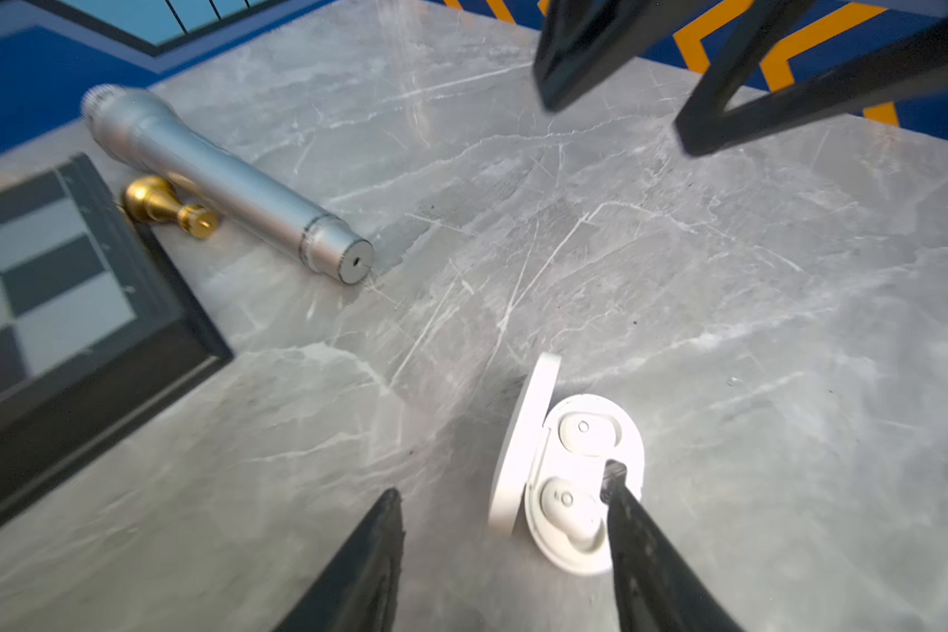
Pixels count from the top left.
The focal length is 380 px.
How should I move, left or right, to get my gripper in line with the silver metal microphone? left
How should I move, left or right, to get my gripper in line with the lid? right
From the tips of the fingers, how far forward along the approach axis is the silver metal microphone? 0.199 m
Could you estimate how far the lid is from the camera? 0.129 m
